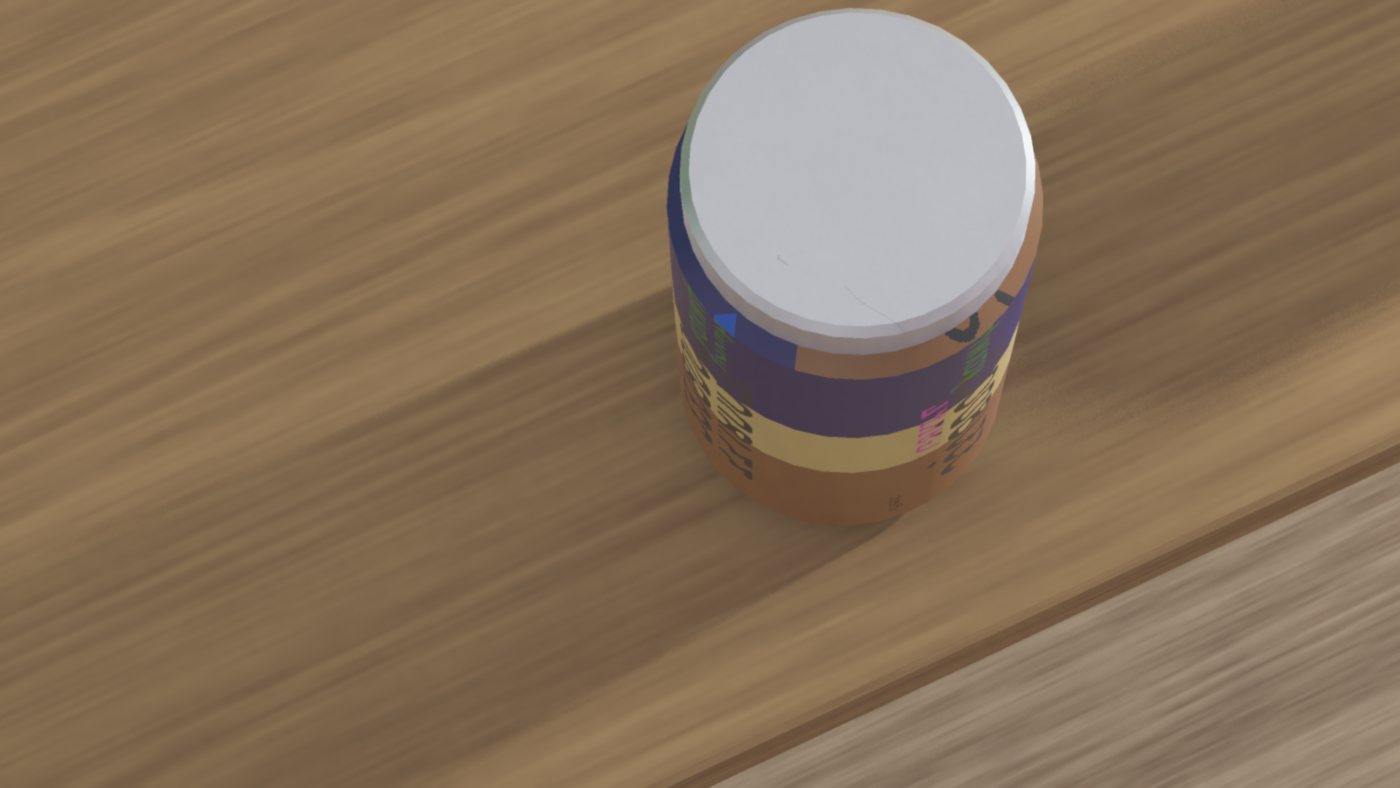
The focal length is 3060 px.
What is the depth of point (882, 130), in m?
0.66
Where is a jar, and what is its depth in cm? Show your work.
Location: (850, 262)
Edge pixels: (668, 221), (1021, 309)
Apparent size = √((1021 - 668)² + (309 - 221)²) = 364 px
True size ≈ 8.1 cm
Distance = focal length × true size / apparent size = 3060 × 8.1 / 364 = 68.1 cm
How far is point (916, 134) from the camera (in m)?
0.66
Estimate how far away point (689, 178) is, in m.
0.66
